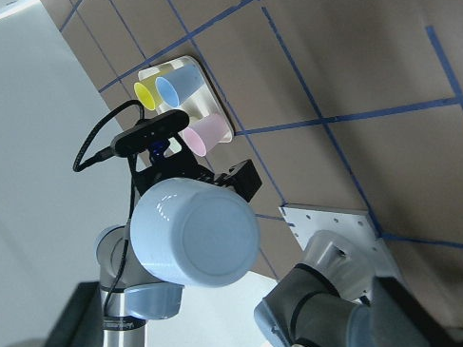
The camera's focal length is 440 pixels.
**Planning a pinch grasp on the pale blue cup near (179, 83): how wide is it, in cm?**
6.5 centimeters, roughly.

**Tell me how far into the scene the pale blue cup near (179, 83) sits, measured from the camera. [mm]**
Depth: 926 millimeters.

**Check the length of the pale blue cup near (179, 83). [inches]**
It measures roughly 4.0 inches.

